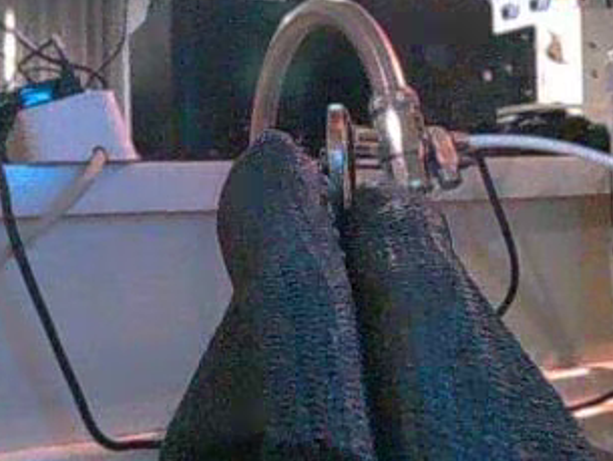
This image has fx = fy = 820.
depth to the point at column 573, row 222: 29 in
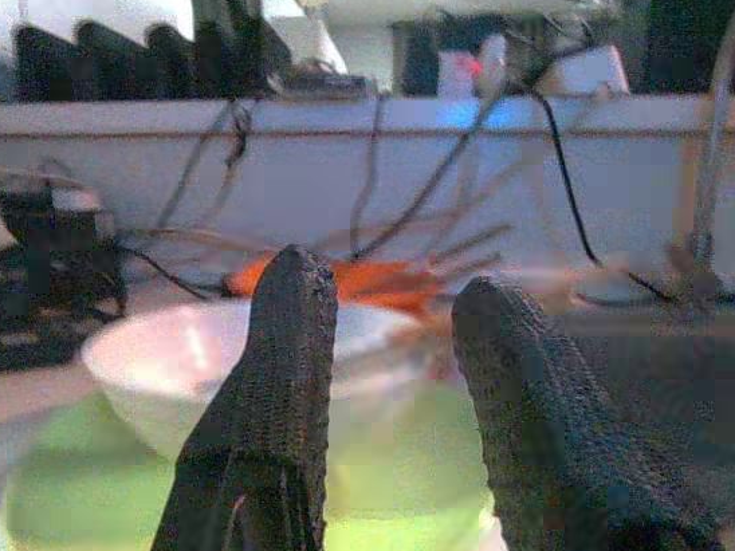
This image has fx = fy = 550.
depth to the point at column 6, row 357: 15 in
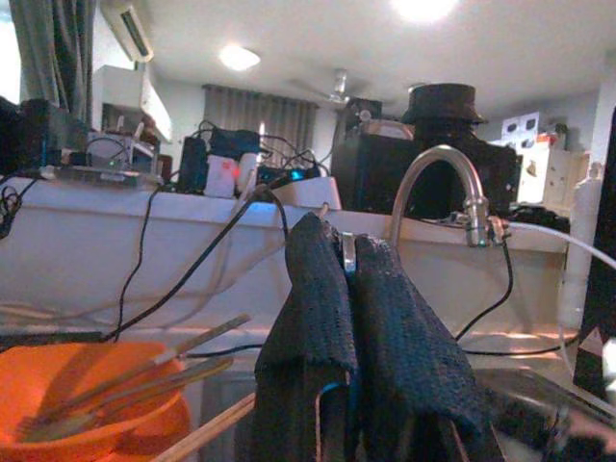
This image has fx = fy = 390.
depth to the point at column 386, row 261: 3 in
